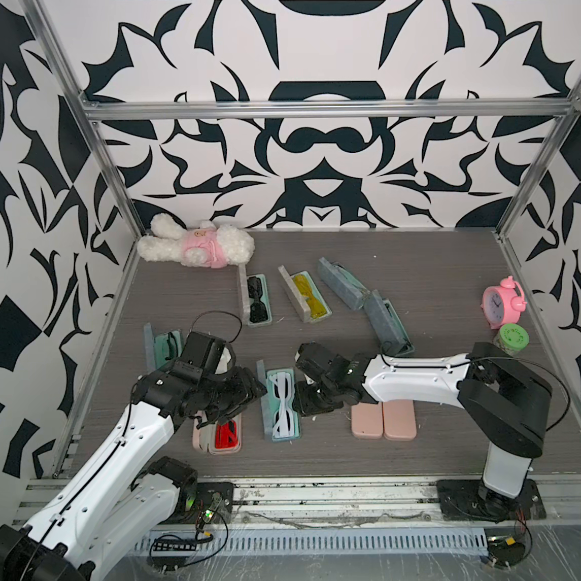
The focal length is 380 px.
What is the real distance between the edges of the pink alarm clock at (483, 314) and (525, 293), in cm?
12.4
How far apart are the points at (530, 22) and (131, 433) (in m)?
1.069
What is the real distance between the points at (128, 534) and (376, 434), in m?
0.490
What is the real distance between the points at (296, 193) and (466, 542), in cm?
92.0
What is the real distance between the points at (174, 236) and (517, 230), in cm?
105.5
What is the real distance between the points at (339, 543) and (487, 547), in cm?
27.7
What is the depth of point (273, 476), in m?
0.792
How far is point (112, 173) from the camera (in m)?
1.073
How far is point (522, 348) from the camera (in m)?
0.936
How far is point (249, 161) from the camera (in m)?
1.081
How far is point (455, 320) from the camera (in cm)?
101.6
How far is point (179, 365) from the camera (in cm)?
61.6
